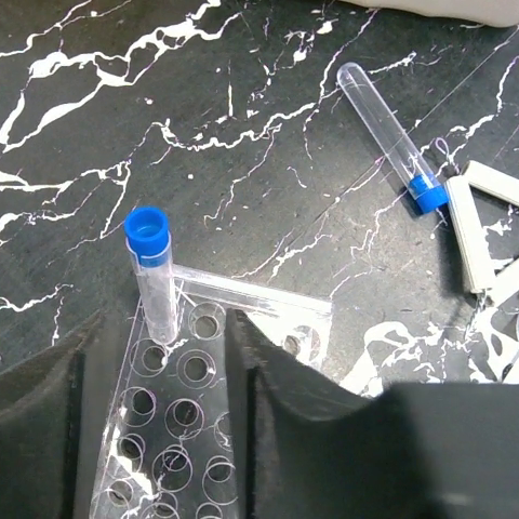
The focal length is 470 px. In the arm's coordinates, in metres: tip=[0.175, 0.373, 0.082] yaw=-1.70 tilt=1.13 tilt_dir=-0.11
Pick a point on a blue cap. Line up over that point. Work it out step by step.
Blue cap: at (148, 221)
Spot straight below the gripper: (179, 338)
Error right in the image ≈ -0.004 m
Error up in the image ≈ 0.026 m
Image right, in the arm's axes = (cos(yaw), sin(yaw)) = (cos(-1.70), sin(-1.70)) = (-0.129, -0.992)
Image up, in the arm's axes = (-sin(yaw), cos(yaw)) = (0.992, -0.129)
Move = error right × image right + error up × image up = -0.004 × (-0.129, -0.992) + 0.026 × (0.992, -0.129) = (0.026, 0.001) m
Goal = tip + move = (0.175, 0.373) + (0.026, 0.001) = (0.201, 0.374) m
Distance to move = √(0.026² + 0.001²) = 0.026 m
Lined up before the move (within 0.02 m)? 0.026 ≥ 0.02, so no
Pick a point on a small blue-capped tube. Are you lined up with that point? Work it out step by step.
Small blue-capped tube: at (406, 159)
Spot straight below the gripper: (179, 338)
Error right in the image ≈ 0.109 m
Error up in the image ≈ 0.084 m
Image right, in the arm's axes = (cos(yaw), sin(yaw)) = (cos(-1.70), sin(-1.70)) = (-0.129, -0.992)
Image up, in the arm's axes = (-sin(yaw), cos(yaw)) = (0.992, -0.129)
Move = error right × image right + error up × image up = 0.109 × (-0.129, -0.992) + 0.084 × (0.992, -0.129) = (0.069, -0.119) m
Goal = tip + move = (0.175, 0.373) + (0.069, -0.119) = (0.244, 0.254) m
Distance to move = √(0.069² + (-0.119)²) = 0.138 m
Lined up (within 0.02 m)? 0.138 ≥ 0.02, so no
